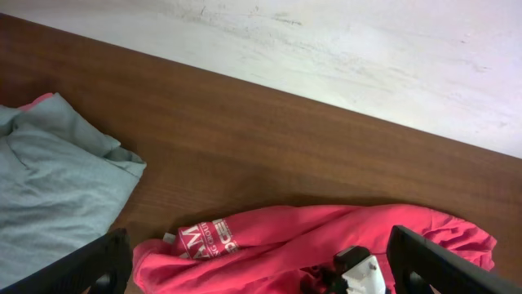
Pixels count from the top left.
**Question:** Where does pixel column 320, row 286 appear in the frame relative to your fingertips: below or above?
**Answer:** below

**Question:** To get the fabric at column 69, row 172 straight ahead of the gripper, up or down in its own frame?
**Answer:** down

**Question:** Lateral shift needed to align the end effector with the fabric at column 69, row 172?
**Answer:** left 22.6 centimeters

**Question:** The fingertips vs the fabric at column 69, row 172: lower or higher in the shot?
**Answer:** lower

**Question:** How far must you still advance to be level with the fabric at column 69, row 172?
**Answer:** 19.3 centimeters

